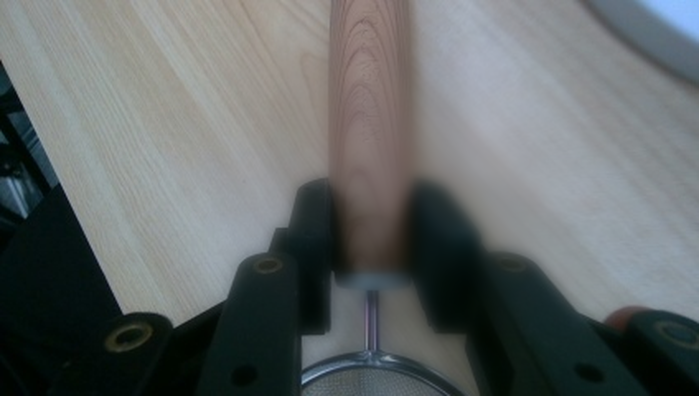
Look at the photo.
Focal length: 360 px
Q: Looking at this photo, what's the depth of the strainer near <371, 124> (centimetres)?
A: 9
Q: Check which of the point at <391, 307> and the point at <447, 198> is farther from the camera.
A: point at <391, 307>
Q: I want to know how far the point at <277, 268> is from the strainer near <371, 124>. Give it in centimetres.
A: 4
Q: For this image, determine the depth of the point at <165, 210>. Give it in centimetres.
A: 15
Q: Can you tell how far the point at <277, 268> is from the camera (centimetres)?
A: 7
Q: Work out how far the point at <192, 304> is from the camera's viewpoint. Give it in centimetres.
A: 14
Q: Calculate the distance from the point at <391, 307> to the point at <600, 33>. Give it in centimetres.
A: 10
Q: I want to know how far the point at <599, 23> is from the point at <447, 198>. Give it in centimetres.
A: 7
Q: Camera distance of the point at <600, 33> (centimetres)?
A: 11
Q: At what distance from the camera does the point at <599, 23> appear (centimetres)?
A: 11
